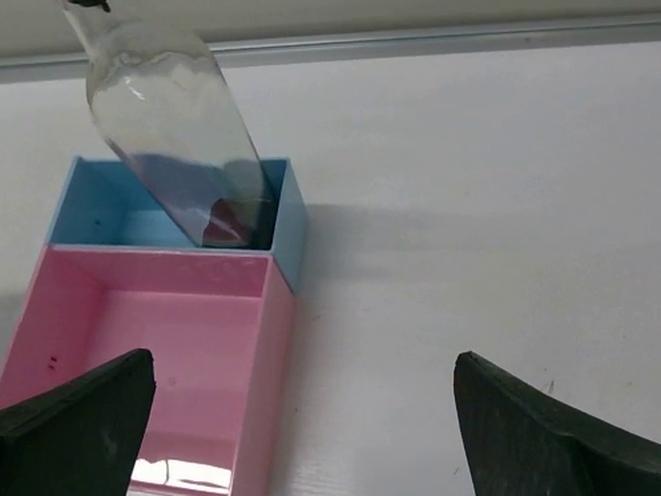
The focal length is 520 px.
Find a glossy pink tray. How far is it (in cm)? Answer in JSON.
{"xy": [213, 314], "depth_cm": 39.8}
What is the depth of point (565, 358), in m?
0.345
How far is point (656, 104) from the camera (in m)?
0.410
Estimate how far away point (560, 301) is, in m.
0.361
